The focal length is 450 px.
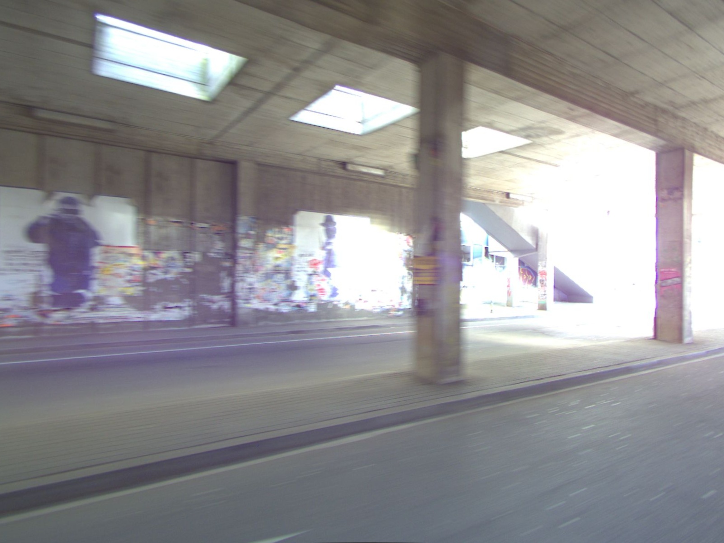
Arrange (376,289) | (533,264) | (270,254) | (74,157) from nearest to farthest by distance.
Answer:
(74,157) → (270,254) → (376,289) → (533,264)

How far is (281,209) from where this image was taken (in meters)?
13.3

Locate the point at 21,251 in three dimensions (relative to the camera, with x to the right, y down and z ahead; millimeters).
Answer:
(-7582, -423, 10092)

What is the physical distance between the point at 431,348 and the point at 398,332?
5882 mm

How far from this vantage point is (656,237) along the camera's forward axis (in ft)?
32.2

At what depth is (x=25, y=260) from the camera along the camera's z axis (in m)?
10.1

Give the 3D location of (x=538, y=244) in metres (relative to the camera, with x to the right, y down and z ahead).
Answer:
(8.18, -1.21, 20.46)

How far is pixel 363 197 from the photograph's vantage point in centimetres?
1499

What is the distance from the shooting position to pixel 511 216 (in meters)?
19.8

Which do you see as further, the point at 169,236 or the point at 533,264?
the point at 533,264

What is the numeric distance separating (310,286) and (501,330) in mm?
5827

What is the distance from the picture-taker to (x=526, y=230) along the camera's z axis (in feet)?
66.6

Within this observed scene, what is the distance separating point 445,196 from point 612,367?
383 centimetres

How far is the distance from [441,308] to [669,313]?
695cm

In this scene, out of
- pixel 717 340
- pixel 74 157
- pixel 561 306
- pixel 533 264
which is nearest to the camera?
pixel 717 340

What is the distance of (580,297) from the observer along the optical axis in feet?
85.4

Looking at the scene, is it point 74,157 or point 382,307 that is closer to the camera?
point 74,157

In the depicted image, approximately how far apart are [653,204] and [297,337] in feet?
28.6

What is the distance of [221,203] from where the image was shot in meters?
12.5

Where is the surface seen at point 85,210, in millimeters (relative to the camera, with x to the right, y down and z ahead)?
(-6541, -1394, 10733)

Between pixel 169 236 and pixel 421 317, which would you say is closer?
pixel 421 317

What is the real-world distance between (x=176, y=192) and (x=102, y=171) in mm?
1702

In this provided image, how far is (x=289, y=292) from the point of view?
532 inches
